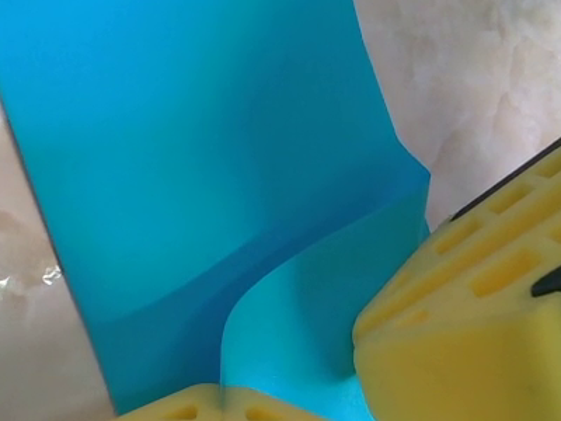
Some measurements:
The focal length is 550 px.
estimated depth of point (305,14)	13.2cm
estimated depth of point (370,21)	15.0cm
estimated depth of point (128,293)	9.1cm
